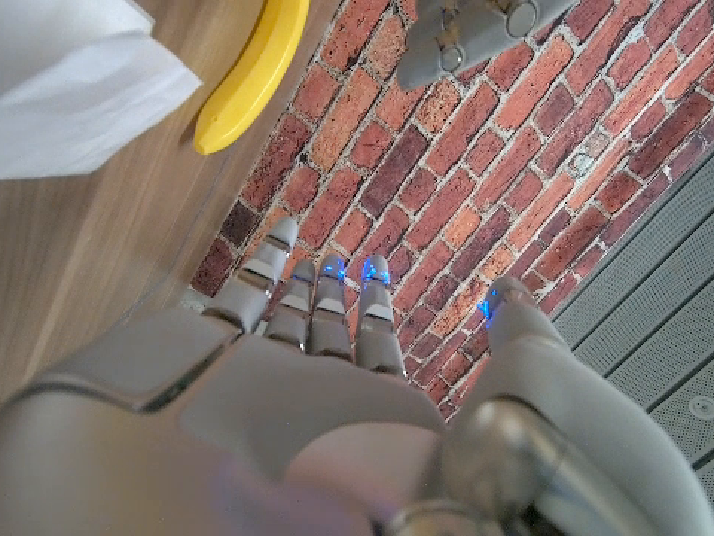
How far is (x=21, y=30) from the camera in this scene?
0.109 m

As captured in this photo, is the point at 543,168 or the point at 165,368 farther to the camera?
the point at 543,168

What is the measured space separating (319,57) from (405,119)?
0.633ft

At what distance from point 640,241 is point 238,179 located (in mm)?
1767

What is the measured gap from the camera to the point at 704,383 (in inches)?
44.00

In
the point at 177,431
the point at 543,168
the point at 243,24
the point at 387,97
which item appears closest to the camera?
the point at 177,431

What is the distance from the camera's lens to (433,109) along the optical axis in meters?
0.667

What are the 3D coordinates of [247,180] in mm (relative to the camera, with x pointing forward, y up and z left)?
(697, 166, 225)

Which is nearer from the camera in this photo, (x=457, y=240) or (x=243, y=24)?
(x=243, y=24)

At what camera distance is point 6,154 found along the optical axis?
120 millimetres

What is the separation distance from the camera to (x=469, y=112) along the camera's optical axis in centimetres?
67.4

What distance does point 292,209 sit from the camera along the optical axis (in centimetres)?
71.5

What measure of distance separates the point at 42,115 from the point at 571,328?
6.245ft

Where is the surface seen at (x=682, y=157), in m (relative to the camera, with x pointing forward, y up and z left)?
(0.734, 0.233, -0.740)

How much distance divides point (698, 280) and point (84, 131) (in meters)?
1.847

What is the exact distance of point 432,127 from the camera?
679 mm

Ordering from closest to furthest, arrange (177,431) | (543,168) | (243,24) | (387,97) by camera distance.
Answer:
(177,431), (243,24), (387,97), (543,168)

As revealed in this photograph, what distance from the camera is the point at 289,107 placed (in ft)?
2.143

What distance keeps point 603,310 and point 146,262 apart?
1802 millimetres

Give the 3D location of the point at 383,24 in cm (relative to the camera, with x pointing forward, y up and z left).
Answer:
(61.3, 40.8, -4.9)

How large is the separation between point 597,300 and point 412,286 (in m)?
1.258

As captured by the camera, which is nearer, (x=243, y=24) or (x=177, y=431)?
(x=177, y=431)

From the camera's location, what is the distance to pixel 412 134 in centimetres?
68.2
